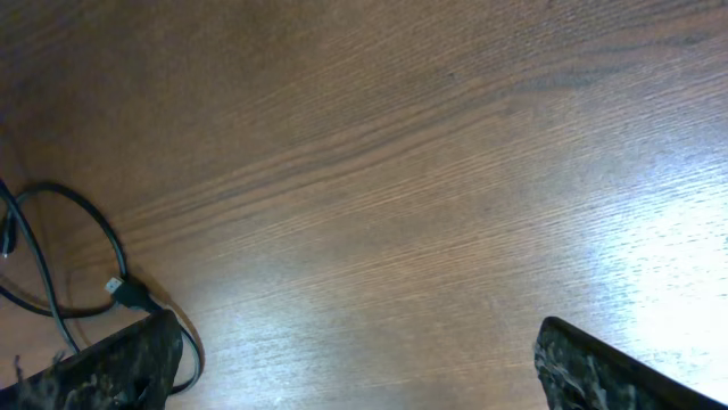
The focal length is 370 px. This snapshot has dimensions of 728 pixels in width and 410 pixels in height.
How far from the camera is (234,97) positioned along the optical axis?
256 mm

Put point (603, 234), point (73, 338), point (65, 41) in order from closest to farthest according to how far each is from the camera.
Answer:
point (603, 234)
point (65, 41)
point (73, 338)

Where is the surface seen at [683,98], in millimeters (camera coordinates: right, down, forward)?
(176, -57, 199)

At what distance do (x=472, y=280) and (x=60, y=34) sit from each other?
0.351 meters

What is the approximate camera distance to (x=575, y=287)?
0.812 feet

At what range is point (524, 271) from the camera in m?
0.251

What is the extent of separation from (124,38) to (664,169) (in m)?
0.362

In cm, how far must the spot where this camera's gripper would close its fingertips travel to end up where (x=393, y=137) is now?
16.7

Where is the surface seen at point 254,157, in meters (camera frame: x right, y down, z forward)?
(-0.077, -0.033, 0.268)

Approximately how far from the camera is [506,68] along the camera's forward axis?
0.214 metres

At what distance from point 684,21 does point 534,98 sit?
0.077m

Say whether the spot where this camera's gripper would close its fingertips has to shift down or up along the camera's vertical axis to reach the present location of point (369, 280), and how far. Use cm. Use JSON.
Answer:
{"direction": "down", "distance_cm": 2.4}

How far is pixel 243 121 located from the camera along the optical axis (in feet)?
0.855

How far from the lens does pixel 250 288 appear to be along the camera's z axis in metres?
0.308

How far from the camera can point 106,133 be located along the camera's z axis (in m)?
0.290

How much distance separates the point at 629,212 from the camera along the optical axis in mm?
224

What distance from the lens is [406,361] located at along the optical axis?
0.298m

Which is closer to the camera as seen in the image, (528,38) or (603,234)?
(528,38)

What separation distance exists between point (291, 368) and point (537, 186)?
0.253 metres

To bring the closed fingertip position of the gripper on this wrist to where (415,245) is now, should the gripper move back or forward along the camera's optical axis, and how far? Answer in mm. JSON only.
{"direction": "forward", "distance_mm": 168}

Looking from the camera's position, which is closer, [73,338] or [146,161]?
[146,161]

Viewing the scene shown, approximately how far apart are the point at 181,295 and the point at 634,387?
1.115 feet

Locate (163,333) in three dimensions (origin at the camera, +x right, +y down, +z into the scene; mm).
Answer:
(-46, 30, 85)

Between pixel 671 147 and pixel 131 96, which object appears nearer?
pixel 671 147

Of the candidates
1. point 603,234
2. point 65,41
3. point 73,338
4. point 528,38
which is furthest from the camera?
point 73,338

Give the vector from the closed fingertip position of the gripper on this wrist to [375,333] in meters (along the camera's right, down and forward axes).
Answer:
(0.012, 0.069, 0.200)

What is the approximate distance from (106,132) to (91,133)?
0.049 feet
